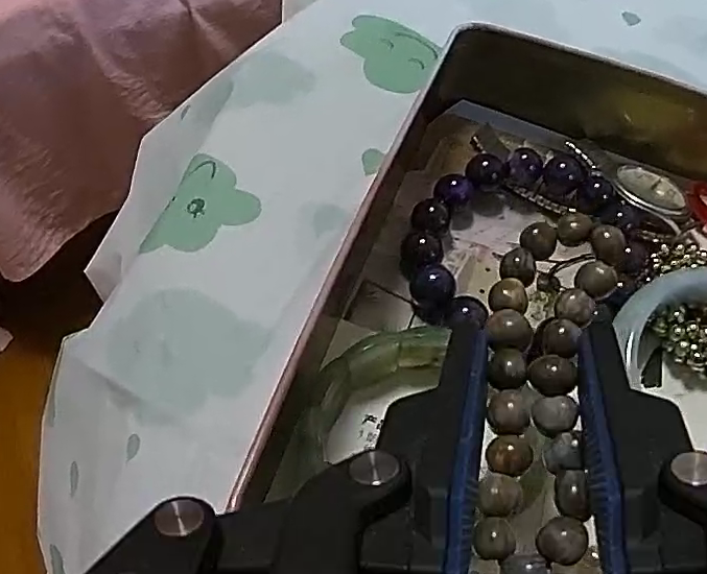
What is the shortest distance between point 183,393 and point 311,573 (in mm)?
121

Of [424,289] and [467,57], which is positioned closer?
[424,289]

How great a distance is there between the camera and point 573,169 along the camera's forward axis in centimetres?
20.8

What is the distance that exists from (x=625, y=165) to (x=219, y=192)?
15.0cm

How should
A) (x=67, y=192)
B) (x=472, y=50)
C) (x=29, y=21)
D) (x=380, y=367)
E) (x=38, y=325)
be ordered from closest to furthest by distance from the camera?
1. (x=380, y=367)
2. (x=472, y=50)
3. (x=29, y=21)
4. (x=67, y=192)
5. (x=38, y=325)

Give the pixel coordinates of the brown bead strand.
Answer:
(537,400)

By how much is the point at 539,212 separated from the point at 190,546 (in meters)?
0.180

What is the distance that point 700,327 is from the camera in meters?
0.176

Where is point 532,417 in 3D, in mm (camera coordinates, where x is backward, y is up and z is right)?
(-118, -26, 33)

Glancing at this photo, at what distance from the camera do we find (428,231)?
198mm

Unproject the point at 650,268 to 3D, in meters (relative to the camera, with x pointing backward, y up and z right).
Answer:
(-0.191, 0.004, 0.094)

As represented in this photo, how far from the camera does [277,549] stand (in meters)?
0.073

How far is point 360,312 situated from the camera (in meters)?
0.190

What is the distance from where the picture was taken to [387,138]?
0.780ft

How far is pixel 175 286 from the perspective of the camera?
20.1 centimetres

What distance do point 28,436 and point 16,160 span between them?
0.380 meters

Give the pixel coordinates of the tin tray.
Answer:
(417, 128)

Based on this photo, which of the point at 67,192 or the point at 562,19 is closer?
the point at 562,19

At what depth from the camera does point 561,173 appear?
20.8 centimetres
